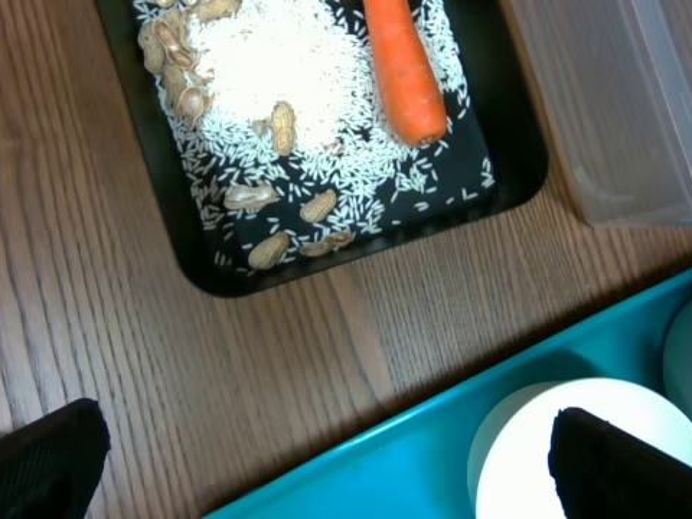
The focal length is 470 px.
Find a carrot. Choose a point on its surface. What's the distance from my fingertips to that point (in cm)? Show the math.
Where the fingertips would meet: at (325, 426), depth ≈ 9.5 cm
Carrot: at (410, 94), depth ≈ 23.5 cm
Ahead = object depth − fingertip depth = 23.5 − 9.5 = 14.0 cm
Right of the fingertips ≈ 4.1 cm
Down from the fingertips ≈ -11.8 cm
Total distance = √(ahead² + right² + down²) = √(14.0² + 4.1² + (-11.8)²) = 18.8 cm
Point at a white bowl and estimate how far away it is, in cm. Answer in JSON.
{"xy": [509, 480], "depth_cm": 21.6}
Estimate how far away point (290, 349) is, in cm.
25.9
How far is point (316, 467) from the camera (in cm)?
24.6
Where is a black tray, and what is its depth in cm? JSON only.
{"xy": [503, 107], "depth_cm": 24.8}
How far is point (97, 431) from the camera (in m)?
0.093
